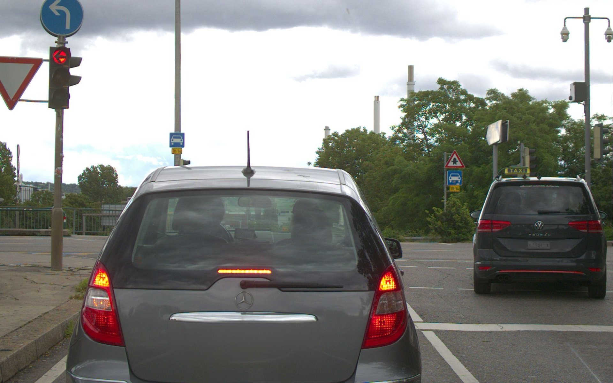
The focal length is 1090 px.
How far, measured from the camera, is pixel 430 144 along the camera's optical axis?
7320 cm

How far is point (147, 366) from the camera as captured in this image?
506 centimetres

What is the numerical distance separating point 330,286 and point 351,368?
412 mm

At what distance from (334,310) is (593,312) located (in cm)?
870

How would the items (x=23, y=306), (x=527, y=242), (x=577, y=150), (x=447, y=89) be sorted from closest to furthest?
(x=23, y=306)
(x=527, y=242)
(x=577, y=150)
(x=447, y=89)

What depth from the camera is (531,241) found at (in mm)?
13786

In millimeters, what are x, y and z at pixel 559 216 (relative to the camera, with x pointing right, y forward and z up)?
(3233, 13878, -368)

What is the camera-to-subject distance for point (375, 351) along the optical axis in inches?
202

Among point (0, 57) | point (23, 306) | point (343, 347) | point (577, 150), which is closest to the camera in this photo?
point (343, 347)

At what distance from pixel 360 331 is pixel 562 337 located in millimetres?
6238

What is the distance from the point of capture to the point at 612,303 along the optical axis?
1437 cm

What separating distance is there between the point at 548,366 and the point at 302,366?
4.55 metres

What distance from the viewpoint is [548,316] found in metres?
12.6

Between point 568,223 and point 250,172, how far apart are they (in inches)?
356

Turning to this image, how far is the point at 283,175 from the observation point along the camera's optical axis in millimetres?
5461

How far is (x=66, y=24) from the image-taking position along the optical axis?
50.3ft

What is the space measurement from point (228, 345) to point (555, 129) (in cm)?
4998

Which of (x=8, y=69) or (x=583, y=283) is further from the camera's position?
(x=8, y=69)

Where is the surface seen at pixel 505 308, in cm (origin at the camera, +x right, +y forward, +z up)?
(247, 1347, -147)

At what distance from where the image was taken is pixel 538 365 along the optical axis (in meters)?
9.24

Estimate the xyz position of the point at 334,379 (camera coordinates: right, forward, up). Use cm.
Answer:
(14, 506, -88)

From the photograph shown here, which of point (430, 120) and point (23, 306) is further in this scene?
point (430, 120)
